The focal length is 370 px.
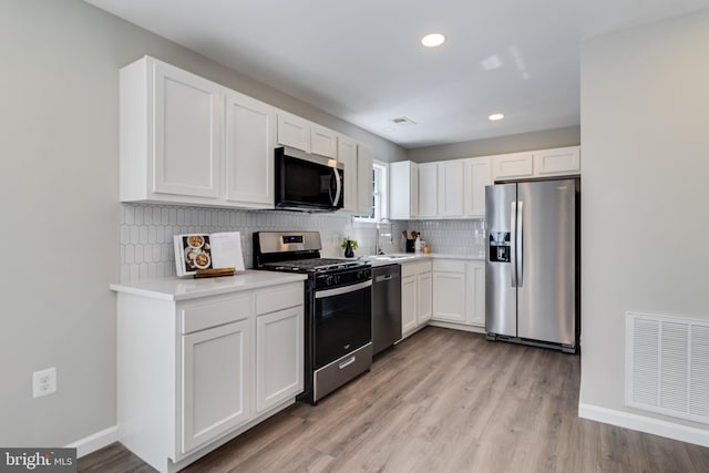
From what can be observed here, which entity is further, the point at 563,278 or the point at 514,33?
the point at 563,278

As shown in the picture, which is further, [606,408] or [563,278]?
[563,278]

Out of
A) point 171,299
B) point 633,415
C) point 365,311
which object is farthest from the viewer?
point 365,311

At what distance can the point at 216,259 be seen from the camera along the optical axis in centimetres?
256

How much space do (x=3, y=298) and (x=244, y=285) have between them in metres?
1.10

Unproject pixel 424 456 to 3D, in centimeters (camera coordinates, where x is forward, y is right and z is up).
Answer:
(201, 38, -120)

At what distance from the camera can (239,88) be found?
2928 millimetres

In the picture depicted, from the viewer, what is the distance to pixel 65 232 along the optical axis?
1.96 m

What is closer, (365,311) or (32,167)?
(32,167)

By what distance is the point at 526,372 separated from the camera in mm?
3213

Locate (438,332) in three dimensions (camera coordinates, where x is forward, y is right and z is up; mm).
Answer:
(4492, 1023, -1179)

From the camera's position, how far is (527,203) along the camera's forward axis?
12.4 ft

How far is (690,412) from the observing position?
215cm

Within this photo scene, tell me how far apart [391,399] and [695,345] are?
1.89 meters

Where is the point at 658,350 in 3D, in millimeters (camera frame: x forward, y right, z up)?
(2236, 1853, -695)

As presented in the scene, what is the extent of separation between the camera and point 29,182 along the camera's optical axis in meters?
1.83

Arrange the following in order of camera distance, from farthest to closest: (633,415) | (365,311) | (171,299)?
1. (365,311)
2. (633,415)
3. (171,299)

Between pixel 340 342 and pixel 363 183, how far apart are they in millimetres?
1771

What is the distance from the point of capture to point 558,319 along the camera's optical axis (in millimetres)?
3680

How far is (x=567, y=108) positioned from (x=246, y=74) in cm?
317

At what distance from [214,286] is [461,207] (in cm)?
358

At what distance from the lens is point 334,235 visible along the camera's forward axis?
4.02 meters

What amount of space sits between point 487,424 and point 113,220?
103 inches
